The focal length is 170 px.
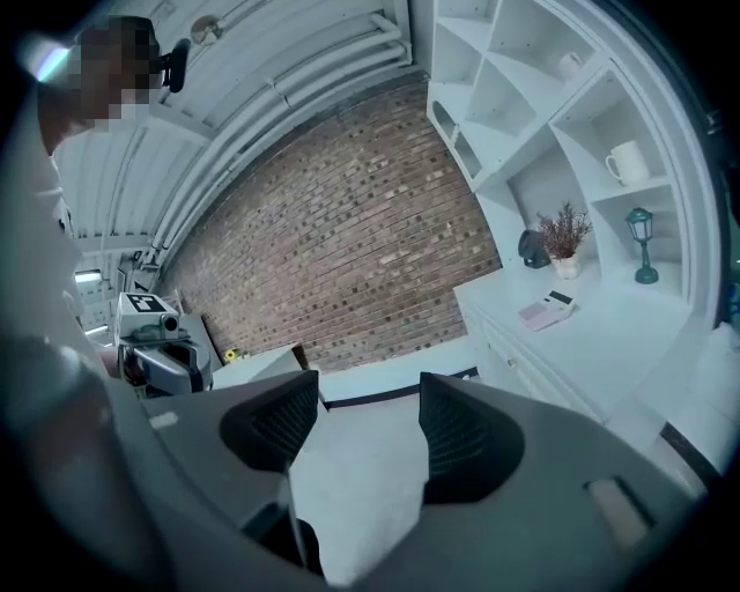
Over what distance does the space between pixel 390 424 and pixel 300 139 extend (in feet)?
7.96

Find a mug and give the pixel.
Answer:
(624,163)

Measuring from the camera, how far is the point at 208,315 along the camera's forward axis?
179.9 centimetres

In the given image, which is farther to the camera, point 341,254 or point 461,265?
point 341,254

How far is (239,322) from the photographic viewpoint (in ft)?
5.46

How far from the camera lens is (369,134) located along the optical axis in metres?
1.07

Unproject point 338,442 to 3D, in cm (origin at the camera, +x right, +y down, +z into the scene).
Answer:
(-26.0, 117.1, 110.3)

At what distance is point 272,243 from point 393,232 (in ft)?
3.45

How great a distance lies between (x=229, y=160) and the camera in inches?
43.63

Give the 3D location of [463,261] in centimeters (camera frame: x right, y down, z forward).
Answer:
(63.3, -20.6, 112.8)

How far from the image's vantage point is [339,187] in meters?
1.20

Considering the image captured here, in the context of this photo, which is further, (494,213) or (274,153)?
(274,153)

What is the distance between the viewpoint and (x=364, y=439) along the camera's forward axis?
1.05m

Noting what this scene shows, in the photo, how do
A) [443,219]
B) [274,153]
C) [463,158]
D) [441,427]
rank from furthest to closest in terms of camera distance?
[274,153] > [443,219] > [463,158] > [441,427]

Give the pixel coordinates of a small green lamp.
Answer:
(643,244)

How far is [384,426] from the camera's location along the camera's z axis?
1.12 meters

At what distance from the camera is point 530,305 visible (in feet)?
1.46

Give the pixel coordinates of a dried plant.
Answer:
(562, 237)

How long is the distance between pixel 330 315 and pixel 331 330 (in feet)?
0.44

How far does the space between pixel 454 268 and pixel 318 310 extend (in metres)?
1.10
